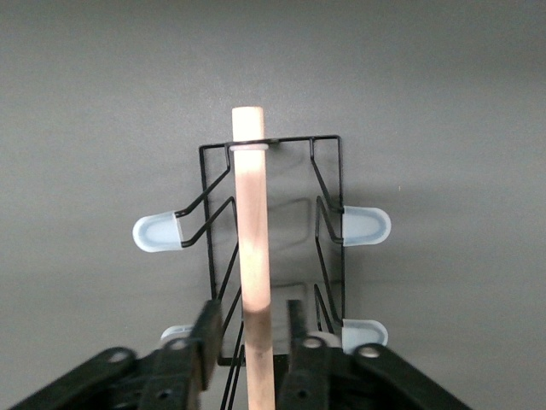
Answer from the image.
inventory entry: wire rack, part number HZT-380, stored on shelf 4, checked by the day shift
Query: Which lies at the greater depth: the spot at <253, 255> or the spot at pixel <287, 62>?
Result: spot at pixel <287, 62>
Query: dist the spot at pixel <435, 124> to the spot at pixel <418, 290> (cm)? Number only.
Result: 16.4
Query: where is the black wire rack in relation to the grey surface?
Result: the black wire rack is on the grey surface.
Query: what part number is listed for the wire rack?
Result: the wire rack's part number is HZT-380.
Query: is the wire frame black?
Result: yes, the wire frame is black.
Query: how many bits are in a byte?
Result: eight bits
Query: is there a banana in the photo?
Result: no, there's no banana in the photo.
Query: Say the depth of the spot at pixel <511, 373>. (in cm) Number only.
Result: 34.6
